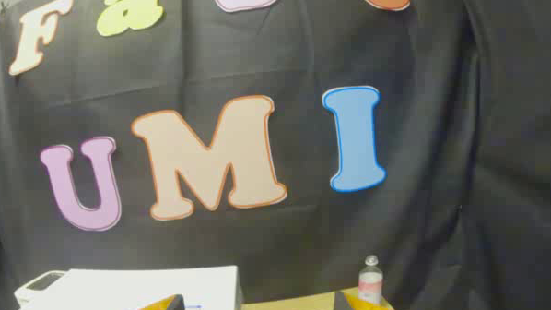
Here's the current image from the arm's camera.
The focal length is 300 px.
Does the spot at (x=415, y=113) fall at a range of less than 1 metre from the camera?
Yes.
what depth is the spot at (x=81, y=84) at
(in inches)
25.5 inches.
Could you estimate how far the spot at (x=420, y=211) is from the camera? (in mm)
749 millimetres.
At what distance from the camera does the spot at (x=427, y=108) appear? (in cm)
69.8 centimetres.
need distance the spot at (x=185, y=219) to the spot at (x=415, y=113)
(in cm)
67.1 centimetres.
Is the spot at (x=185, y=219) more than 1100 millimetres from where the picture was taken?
No.
